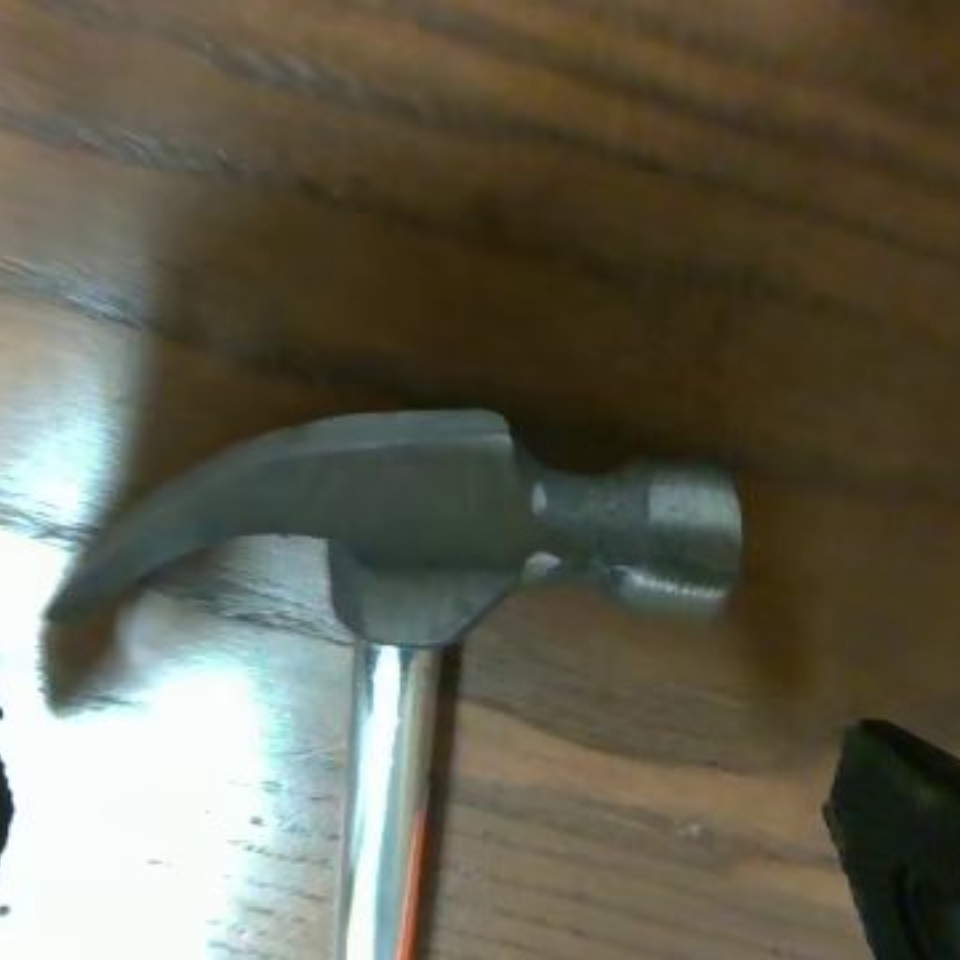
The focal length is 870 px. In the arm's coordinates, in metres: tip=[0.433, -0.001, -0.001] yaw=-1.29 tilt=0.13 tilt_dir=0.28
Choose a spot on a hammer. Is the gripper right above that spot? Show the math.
Hammer: pixel (452, 521)
Going straight down, the gripper lands at: (409, 741)
Error right in the image ~ 0.004 m
Error up in the image ~ 0.032 m
Image right, in the arm's axes = (cos(yaw), sin(yaw)) = (cos(-1.29), sin(-1.29)) = (0.277, -0.961)
Image up, in the arm's axes = (-sin(yaw), cos(yaw)) = (0.961, 0.277)
Move = error right * image right + error up * image up = 0.004 * (0.277, -0.961) + 0.032 * (0.961, 0.277) = (0.032, 0.005) m
Target = tip + move = (0.433, -0.001) + (0.032, 0.005) = (0.465, 0.004) m
Distance to move = sqrt(0.032**2 + 0.005**2) = 0.032 m
Lined up (within 0.02 m)? 0.032 >= 0.02, so no
